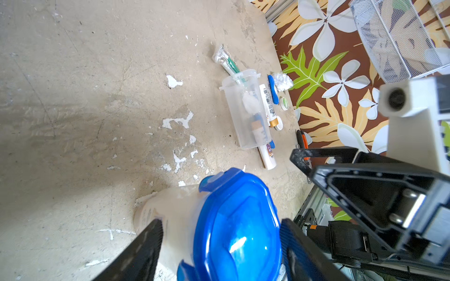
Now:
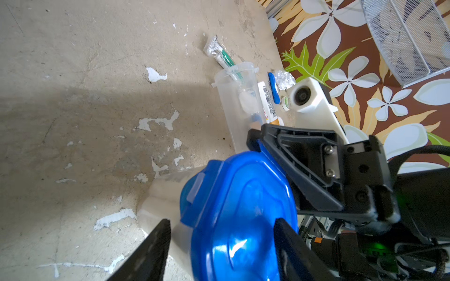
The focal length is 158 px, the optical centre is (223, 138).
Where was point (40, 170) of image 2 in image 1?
[96, 159]
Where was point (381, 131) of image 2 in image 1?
[371, 128]
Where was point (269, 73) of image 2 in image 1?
[269, 76]
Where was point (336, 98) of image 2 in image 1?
[330, 98]
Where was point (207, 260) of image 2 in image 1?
moved
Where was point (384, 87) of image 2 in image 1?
[373, 88]
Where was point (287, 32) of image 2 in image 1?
[285, 36]
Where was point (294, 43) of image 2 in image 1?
[291, 46]
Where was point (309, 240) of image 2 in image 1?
[305, 227]
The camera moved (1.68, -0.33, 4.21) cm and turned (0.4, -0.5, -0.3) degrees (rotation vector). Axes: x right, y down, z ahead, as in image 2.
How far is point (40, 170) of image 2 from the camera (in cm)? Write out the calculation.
Same point in image 1: (96, 159)
Lens distortion: small
Without the rotation = (96, 159) rotated by (-0.4, 0.5, 0.3) degrees = (98, 159)
Parallax in x = 98 - 40 = 58 px
Pixels from centre = 98 - 223 = -125 px
Depth = (focal length * move right - pixels from centre * move ahead) / parallax = (158 * 1.68 - (-125) * 4.21) / 58 = (265.44 - (-526.25)) / 58 = 791.69 / 58 = 13.6 cm
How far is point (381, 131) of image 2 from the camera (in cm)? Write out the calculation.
Same point in image 1: (371, 128)
Lens distortion: small
Without the rotation = (371, 128) rotated by (-0.4, 0.5, 0.3) degrees = (374, 130)
Parallax in x = 374 - 381 = -7 px, too small to triangulate
Depth: about 51.7 cm
